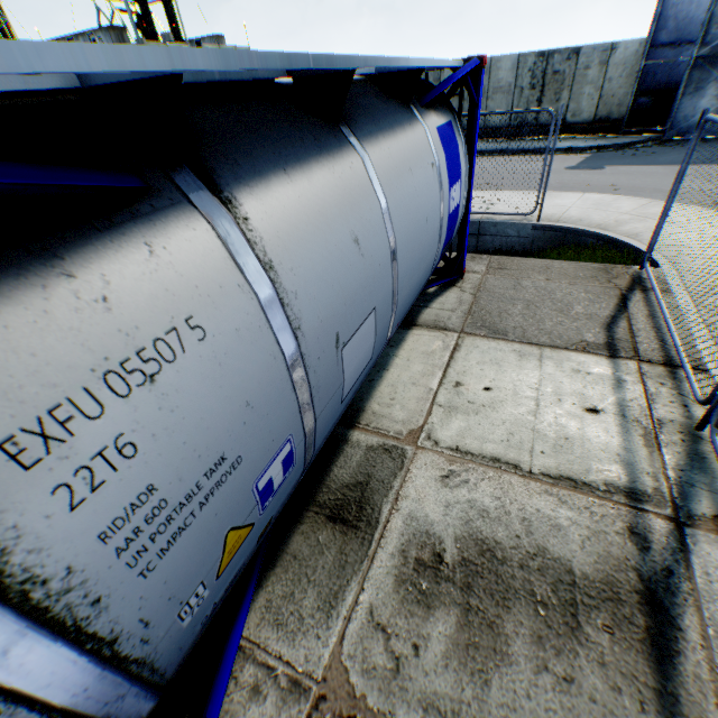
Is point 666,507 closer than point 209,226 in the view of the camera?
No

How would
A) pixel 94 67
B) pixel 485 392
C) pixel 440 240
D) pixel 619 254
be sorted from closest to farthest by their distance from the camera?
pixel 94 67, pixel 485 392, pixel 440 240, pixel 619 254

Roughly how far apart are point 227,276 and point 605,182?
13846 millimetres

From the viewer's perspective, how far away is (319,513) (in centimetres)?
304

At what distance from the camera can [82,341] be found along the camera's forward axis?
1062mm

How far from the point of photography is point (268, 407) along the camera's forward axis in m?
1.73

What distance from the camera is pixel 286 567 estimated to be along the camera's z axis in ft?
8.90

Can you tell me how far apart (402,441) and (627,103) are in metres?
21.0

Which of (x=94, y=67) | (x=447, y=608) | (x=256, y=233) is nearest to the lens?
(x=94, y=67)

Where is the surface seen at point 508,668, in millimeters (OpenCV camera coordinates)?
(896, 1850, 2148)

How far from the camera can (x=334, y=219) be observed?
219 centimetres

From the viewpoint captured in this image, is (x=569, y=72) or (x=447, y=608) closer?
(x=447, y=608)

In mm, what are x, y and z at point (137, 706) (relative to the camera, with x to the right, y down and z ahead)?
(-858, 1345, 1391)

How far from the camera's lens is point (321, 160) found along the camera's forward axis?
2.20 m

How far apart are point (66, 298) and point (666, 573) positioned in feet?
12.1

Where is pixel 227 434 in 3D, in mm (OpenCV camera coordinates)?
(-551, 316, 1500)

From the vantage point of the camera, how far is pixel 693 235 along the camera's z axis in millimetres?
6984

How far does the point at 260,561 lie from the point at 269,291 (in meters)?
1.88

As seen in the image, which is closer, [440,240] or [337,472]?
[337,472]

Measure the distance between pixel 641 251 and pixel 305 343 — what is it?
7.50 meters

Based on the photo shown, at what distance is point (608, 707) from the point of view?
1.98 metres

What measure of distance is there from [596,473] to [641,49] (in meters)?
20.7

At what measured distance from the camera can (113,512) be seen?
1110 mm
